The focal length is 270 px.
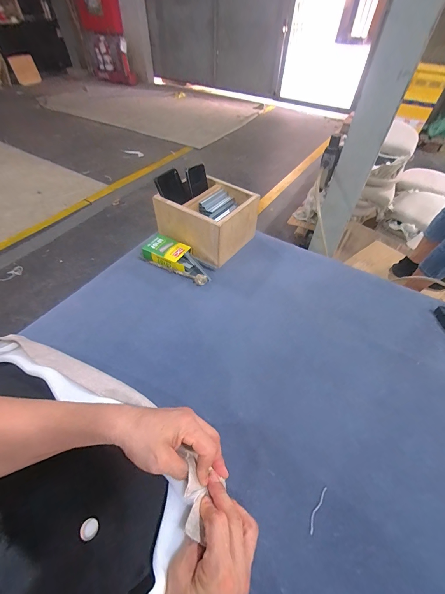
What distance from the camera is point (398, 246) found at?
1.579 meters

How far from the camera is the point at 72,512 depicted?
13.02 inches

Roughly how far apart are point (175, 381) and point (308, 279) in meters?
0.409

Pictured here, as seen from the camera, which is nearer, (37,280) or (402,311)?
(402,311)

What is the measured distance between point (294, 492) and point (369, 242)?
1.598 m

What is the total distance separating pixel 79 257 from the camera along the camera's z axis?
189.3 centimetres

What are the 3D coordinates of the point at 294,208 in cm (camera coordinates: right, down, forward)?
(62.4, -77.3, 230.6)

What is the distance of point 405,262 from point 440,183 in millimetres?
1018

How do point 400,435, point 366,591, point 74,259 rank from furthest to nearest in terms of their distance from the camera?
point 74,259 → point 400,435 → point 366,591

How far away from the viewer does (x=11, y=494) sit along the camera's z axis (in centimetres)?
33.4

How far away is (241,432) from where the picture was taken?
17.30 inches

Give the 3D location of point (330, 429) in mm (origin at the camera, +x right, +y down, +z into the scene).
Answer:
(182, 223, 446)

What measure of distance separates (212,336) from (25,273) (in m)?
1.785

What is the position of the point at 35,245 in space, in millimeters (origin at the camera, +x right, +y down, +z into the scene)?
(-1365, -374, 1941)

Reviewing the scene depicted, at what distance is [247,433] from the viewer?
438 mm

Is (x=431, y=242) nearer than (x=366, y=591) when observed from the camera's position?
No

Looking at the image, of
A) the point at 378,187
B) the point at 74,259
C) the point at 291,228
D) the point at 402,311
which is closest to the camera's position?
the point at 402,311

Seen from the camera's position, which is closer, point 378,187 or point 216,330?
point 216,330

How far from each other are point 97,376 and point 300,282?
0.493 metres

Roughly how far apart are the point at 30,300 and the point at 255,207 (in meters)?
1.569

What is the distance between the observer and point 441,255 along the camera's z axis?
3.389ft

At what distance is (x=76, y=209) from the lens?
2236mm

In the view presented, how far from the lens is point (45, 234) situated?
201.5cm
